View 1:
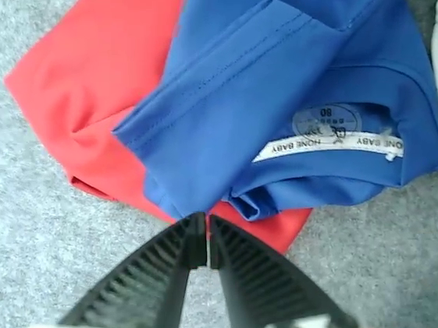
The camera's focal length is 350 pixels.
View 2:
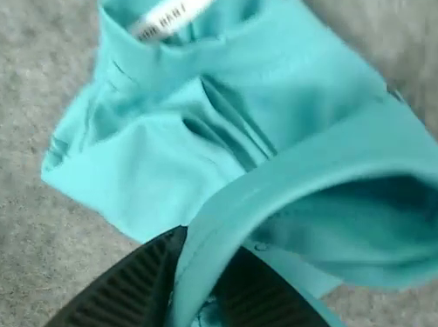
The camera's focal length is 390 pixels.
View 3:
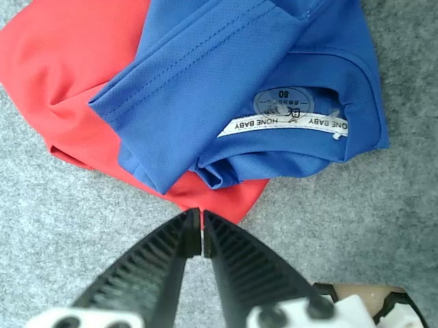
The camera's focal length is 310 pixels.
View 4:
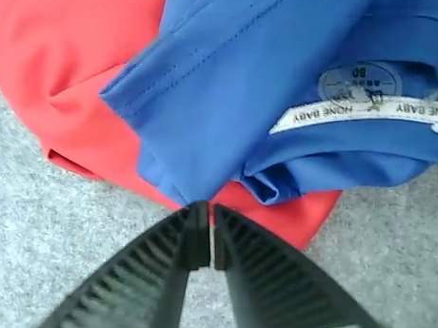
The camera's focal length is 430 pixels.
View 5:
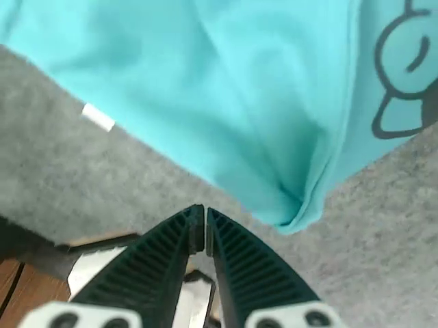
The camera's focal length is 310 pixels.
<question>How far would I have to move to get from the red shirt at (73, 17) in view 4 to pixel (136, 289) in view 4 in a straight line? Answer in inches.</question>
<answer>6.0 inches</answer>
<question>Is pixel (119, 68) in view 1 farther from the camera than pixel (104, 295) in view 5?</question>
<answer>yep</answer>
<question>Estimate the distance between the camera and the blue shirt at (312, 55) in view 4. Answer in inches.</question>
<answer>6.9 inches</answer>
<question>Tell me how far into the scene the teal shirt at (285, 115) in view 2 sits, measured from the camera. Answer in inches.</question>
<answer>6.9 inches</answer>
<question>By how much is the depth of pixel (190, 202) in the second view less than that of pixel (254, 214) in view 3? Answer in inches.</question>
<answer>1.6 inches</answer>
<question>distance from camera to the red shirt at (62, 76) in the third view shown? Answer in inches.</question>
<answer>7.6 inches</answer>
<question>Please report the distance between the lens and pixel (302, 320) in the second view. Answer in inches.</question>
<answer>3.5 inches</answer>
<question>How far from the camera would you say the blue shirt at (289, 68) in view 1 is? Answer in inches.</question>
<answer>6.8 inches</answer>
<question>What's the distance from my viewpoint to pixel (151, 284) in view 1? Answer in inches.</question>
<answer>3.6 inches</answer>
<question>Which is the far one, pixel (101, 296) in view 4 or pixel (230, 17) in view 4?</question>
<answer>pixel (230, 17) in view 4</answer>
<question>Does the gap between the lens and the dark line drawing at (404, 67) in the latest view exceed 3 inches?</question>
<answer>yep</answer>
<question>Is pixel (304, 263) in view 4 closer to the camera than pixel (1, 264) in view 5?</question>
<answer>yep</answer>
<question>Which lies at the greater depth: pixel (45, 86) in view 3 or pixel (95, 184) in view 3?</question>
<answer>pixel (95, 184) in view 3</answer>
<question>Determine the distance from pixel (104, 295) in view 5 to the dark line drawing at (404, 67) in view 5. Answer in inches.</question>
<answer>5.4 inches</answer>
